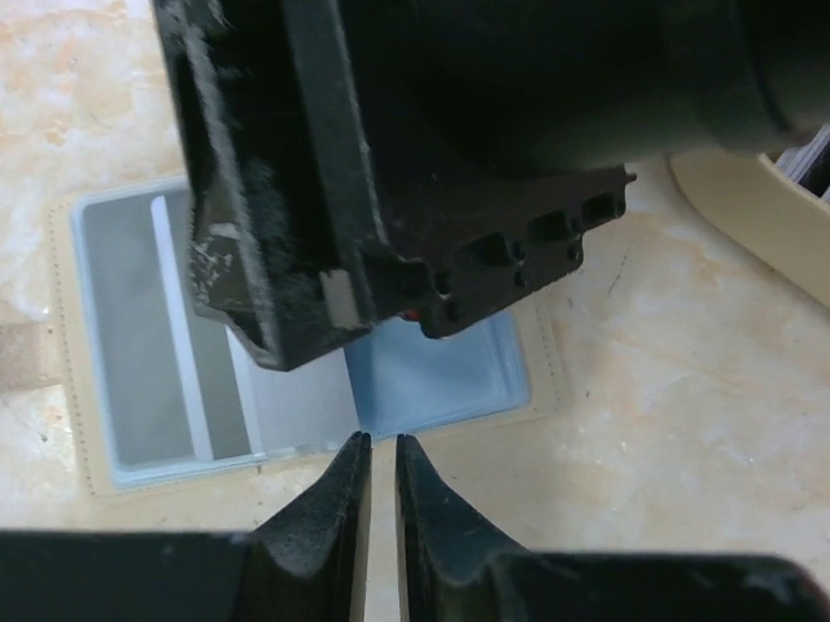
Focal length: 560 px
1. Figure out whether the tan dish at (807,253) lies left or right of the hand. Tell me briefly.
Horizontally, the tan dish at (807,253) is offset from the gripper to the right.
2. right shift needed to reach the beige card holder at (126,351)? Answer yes or no.
no
3. If the end effector travels 60 millimetres straight along where it's pointed, does it stop short of the beige card holder at (126,351)? Answer yes or no.
no
